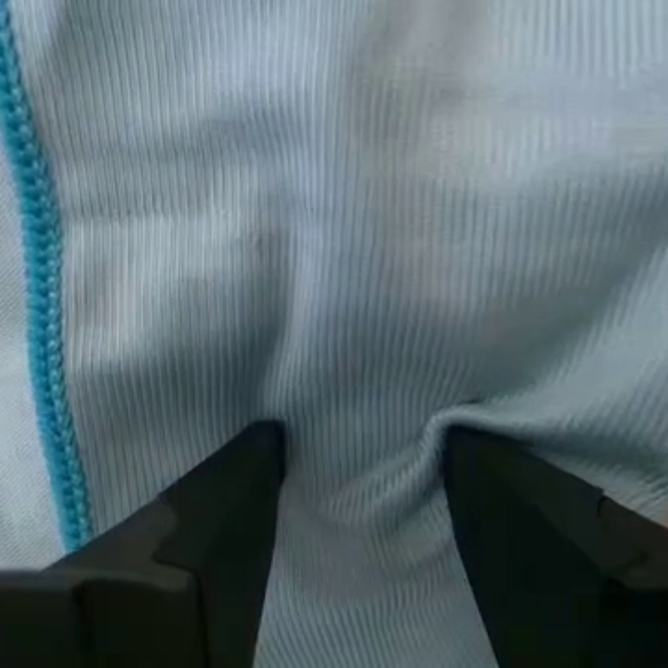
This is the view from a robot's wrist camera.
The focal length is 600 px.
> Verify: TCP axis passes within 4 cm of the pale blue microfiber towel at (119, 225).
nope
